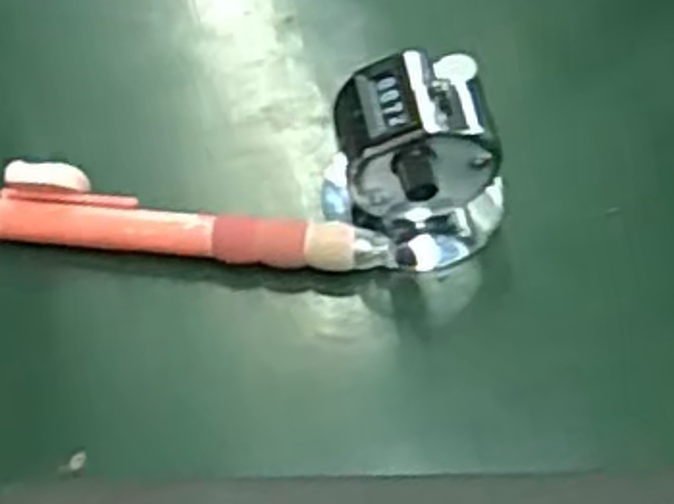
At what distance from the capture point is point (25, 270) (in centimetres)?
34.2

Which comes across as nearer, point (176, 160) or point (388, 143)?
point (388, 143)

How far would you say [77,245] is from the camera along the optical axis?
33.2 cm

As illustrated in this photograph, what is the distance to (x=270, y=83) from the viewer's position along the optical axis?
14.58 inches

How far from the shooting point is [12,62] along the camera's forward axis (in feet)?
1.253

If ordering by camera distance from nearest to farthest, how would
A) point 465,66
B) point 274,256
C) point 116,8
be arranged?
point 465,66, point 274,256, point 116,8

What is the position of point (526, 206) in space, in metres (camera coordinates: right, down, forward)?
(0.064, -0.015, 0.371)

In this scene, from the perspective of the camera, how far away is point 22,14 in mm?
395

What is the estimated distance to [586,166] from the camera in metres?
0.372

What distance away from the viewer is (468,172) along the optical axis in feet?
1.030

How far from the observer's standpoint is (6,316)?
34.3 cm

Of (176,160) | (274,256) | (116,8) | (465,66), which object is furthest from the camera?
(116,8)

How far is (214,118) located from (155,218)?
0.051m

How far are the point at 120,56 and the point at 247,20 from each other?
1.73 inches

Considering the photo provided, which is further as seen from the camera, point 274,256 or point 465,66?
point 274,256

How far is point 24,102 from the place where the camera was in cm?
37.2

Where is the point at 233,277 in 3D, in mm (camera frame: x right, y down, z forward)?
(-30, 7, 331)

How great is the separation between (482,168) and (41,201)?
127mm

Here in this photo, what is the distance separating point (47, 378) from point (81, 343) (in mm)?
15

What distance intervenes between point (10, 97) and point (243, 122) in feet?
0.252

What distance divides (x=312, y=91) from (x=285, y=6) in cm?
3.9

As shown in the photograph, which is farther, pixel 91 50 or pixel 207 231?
pixel 91 50

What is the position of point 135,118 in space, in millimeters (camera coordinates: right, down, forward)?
(-64, -43, 367)
